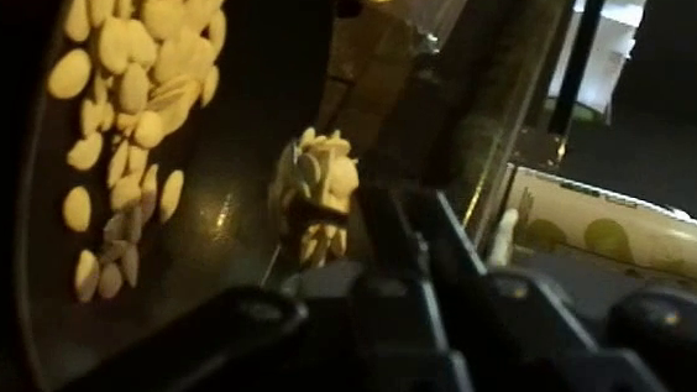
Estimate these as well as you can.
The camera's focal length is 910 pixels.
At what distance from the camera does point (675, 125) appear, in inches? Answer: 144.2 in
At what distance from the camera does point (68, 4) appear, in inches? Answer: 8.7 in
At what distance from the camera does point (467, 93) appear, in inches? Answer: 24.8 in
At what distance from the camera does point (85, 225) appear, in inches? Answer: 11.3 in
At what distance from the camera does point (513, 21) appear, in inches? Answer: 24.9 in
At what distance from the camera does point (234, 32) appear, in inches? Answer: 13.8 in
